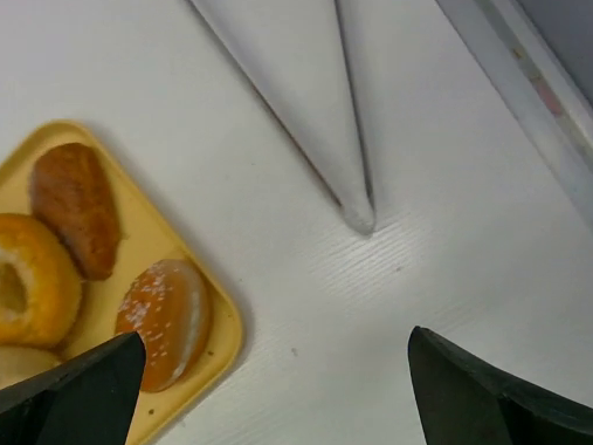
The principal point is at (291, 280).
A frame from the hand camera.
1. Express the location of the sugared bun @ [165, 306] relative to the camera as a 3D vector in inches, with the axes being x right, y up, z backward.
(-2.9, -0.6, -10.7)
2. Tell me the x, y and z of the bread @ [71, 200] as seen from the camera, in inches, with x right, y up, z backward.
(-5.8, 2.1, -12.2)
